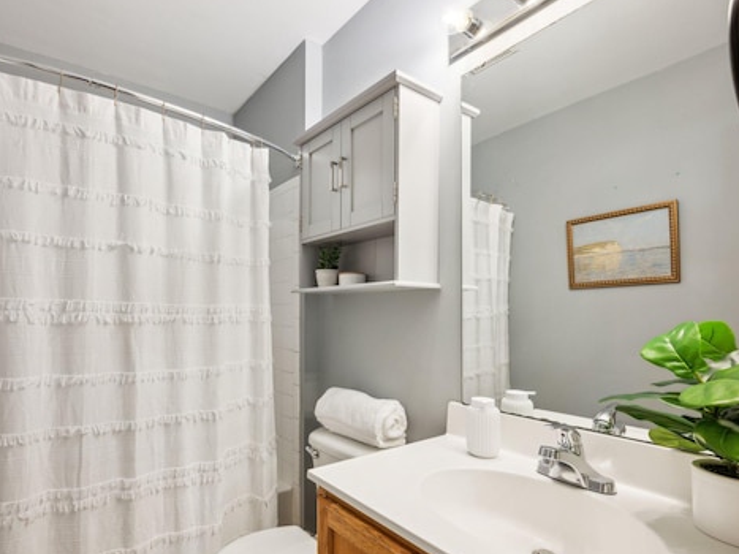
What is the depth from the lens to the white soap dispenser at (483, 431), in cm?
107.8
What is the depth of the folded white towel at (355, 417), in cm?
141.5
